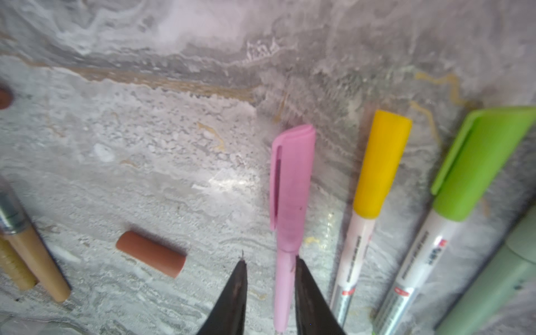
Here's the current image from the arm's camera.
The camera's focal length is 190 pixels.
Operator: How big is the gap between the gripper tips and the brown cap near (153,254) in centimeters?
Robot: approx 7.5 centimetres
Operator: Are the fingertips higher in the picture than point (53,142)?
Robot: no
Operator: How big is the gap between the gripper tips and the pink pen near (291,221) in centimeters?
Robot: approx 2.9 centimetres
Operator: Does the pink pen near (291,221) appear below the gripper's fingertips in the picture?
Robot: no
